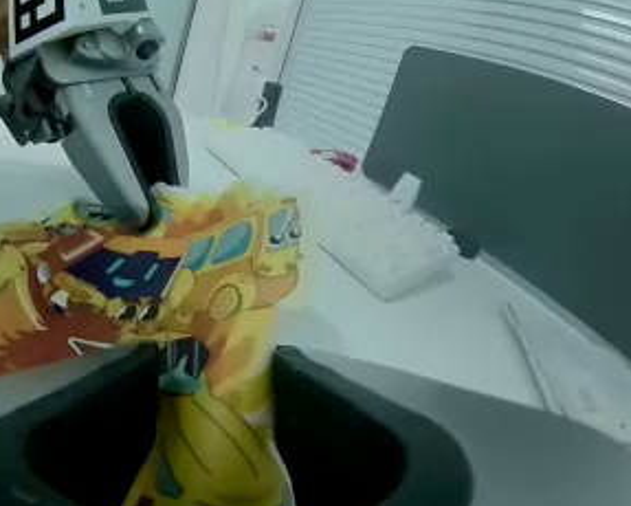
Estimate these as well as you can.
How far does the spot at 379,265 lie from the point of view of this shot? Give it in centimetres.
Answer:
Somewhere near 29.8 cm.
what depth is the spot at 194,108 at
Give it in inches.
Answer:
It's about 67.1 in away.
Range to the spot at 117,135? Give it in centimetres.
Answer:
Maybe 17.2 cm.
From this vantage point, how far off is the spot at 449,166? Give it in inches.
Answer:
The camera is 19.3 in from the spot at 449,166.
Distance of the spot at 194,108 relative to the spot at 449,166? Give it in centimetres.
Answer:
It's about 165.8 cm.
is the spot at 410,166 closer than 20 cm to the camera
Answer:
no
